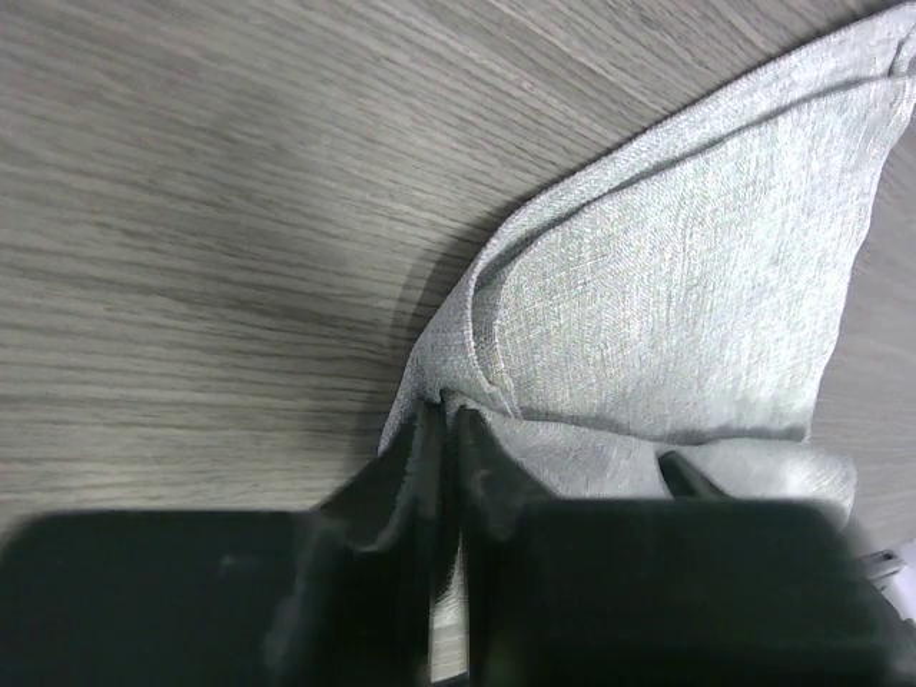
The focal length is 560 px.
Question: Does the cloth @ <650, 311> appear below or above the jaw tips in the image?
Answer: above

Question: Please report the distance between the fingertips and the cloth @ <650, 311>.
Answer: 7.4 cm

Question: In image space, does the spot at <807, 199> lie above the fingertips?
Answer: yes

